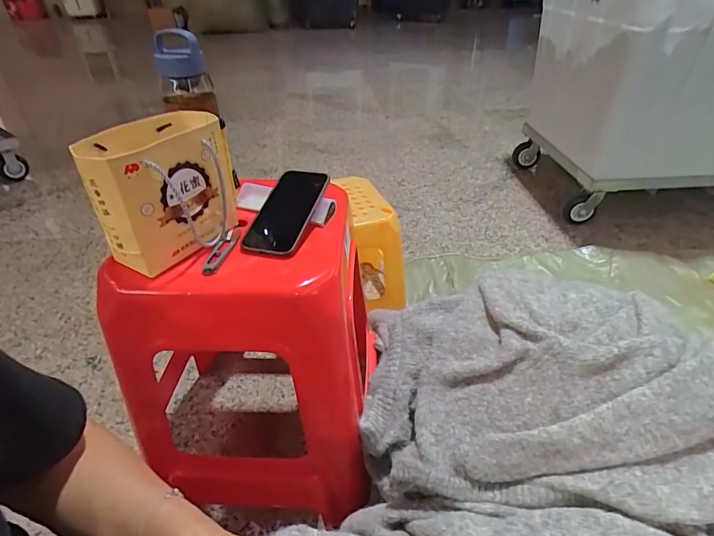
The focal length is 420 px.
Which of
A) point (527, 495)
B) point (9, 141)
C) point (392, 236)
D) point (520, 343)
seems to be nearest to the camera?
point (527, 495)

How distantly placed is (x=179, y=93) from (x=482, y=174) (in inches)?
52.89

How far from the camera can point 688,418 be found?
550mm

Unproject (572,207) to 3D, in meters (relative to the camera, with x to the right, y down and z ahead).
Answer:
(0.697, -0.197, 1.366)

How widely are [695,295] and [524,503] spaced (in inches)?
36.67

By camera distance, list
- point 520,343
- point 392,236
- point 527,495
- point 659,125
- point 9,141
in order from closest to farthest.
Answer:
point 527,495
point 520,343
point 392,236
point 659,125
point 9,141

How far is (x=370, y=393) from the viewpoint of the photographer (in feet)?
2.236

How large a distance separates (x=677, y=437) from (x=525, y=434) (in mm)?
190

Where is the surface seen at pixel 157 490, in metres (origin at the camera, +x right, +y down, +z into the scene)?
(-0.146, 0.163, 0.309)

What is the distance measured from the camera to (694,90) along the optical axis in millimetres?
1136

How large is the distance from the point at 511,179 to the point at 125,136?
1.472m

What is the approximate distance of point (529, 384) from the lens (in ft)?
1.956

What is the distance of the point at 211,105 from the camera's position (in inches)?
21.43

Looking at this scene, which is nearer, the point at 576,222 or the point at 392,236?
the point at 392,236

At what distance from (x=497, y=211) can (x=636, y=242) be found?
430 millimetres

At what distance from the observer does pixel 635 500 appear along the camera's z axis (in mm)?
518

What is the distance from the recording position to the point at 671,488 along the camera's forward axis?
530 millimetres

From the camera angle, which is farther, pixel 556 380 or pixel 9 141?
pixel 9 141

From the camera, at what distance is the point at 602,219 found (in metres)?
1.391

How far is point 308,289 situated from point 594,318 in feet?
1.478

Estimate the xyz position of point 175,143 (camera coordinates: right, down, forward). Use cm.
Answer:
(-20.3, -13.9, 47.2)

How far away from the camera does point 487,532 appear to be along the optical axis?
20.69 inches

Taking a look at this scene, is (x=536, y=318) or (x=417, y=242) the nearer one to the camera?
(x=536, y=318)
